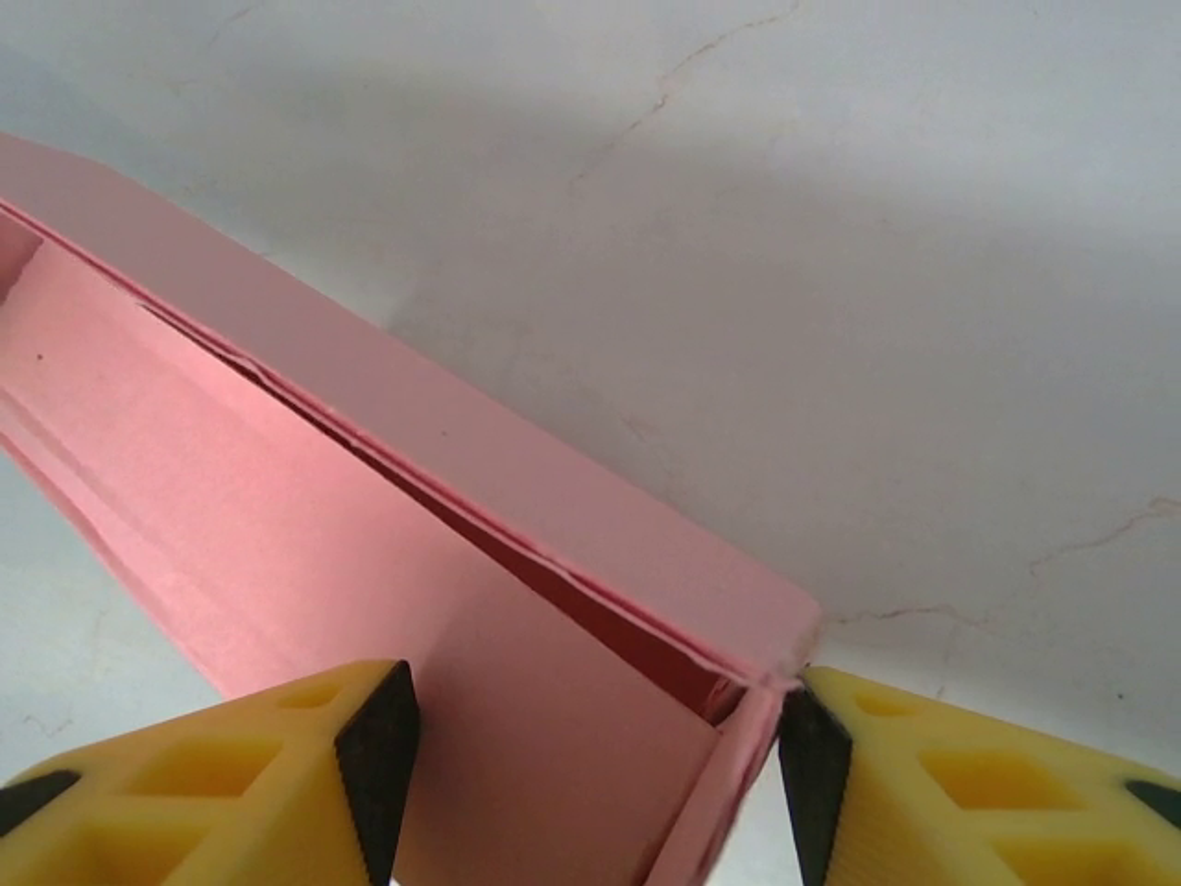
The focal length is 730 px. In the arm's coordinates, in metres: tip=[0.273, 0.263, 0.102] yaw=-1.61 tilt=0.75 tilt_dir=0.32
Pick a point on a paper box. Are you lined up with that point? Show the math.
Paper box: at (305, 497)
Where the gripper would land, going straight down: (708, 658)
Gap right in the picture ~ -0.044 m
Gap up in the picture ~ 0.027 m
Picture right, in the arm's axes = (cos(yaw), sin(yaw)) = (cos(-1.61), sin(-1.61)) = (-0.039, -0.999)
Picture up, in the arm's axes = (-sin(yaw), cos(yaw)) = (0.999, -0.039)
Move = gap right * picture right + gap up * picture up = -0.044 * (-0.039, -0.999) + 0.027 * (0.999, -0.039) = (0.029, 0.043) m
New position = tip + move = (0.273, 0.263) + (0.029, 0.043) = (0.302, 0.306) m
Length of the move = sqrt(0.029**2 + 0.043**2) = 0.052 m
Lined up (within 0.02 m)? 0.052 >= 0.02, so no
